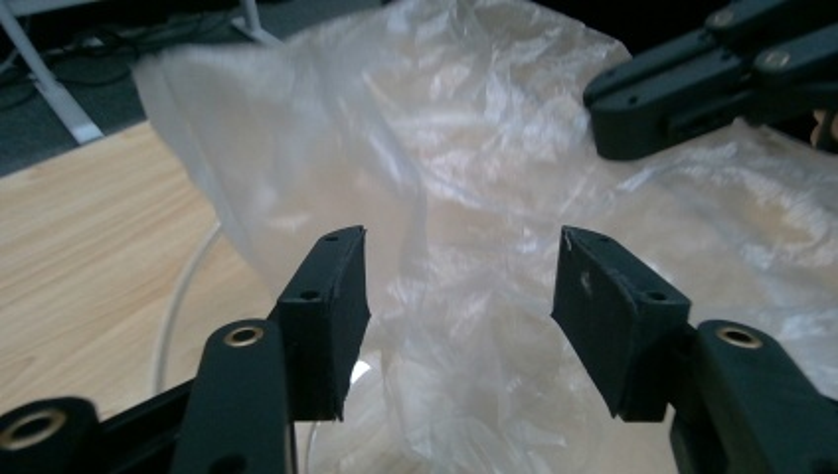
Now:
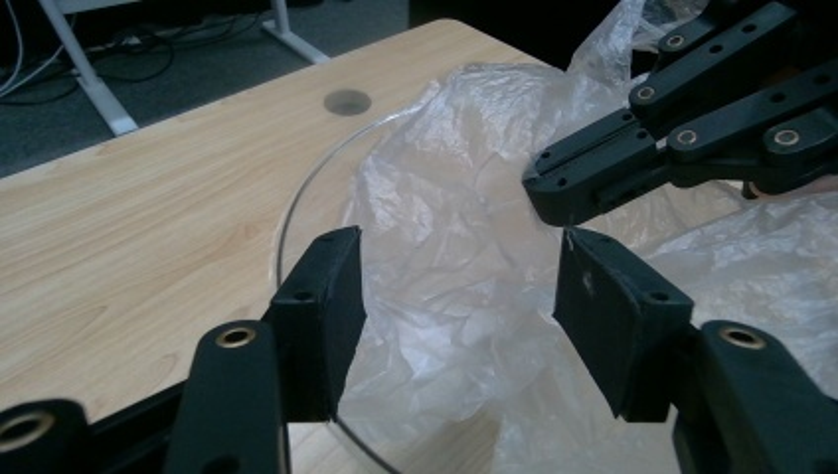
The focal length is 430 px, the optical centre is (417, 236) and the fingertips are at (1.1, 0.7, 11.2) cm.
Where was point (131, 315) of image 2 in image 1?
[64, 365]
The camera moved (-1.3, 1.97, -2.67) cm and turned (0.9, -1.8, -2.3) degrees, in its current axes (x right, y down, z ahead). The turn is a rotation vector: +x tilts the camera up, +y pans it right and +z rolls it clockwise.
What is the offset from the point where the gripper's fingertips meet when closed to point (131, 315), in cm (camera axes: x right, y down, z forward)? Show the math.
Same point in image 1: (64, 365)
Lens distortion: small
Corrected for the turn = (64, 365) rotated by (-0.9, 1.8, 2.3) degrees = (80, 355)
Disparity in x = 80 - 131 = -51 px
Pixels from centre = 80 - 417 = -337 px
Depth = (focal length * move right - pixels from centre * move ahead) / disparity = (430 * (-1.3) - (-337) * (-2.67)) / (-51) = (-559 - 899.79) / (-51) = -1458.79 / (-51) = 28.6 cm
Right of the camera ≈ -19.3 cm
Down from the camera ≈ 5.3 cm
From the fingertips = (right, down, depth) - fingertips = (-19.3, 5.3, 28.6) - (1.1, 0.7, 11.2) = (-20.4, 4.6, 17.4) cm
Would the fingertips close on that exact spot? no
